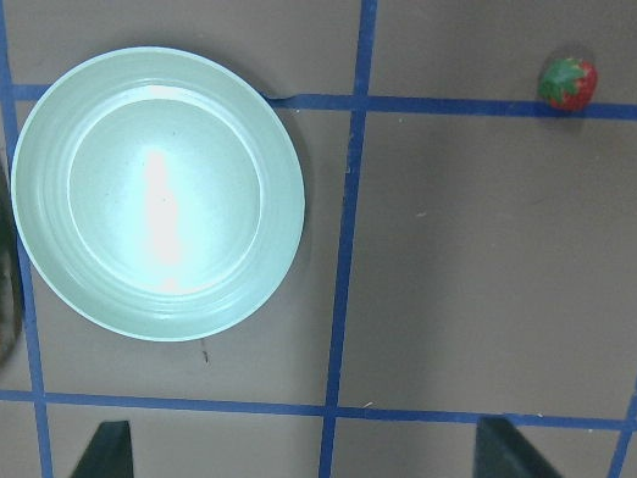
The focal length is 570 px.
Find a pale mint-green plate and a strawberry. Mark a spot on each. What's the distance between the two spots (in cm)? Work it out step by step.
Pale mint-green plate: pixel (158, 182), depth ≈ 39.5 cm
Strawberry: pixel (570, 79), depth ≈ 34.1 cm
Offset across the image ≈ 26.2 cm
Depth offset = 39.5 - 34.1 = 5.4 cm
Straight-line distance = √(offset across the image² + depth offset²) = √(26.2² + 5.4²) = 26.8 cm
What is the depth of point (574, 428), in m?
0.458
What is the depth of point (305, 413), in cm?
46.3
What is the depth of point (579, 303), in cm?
42.1
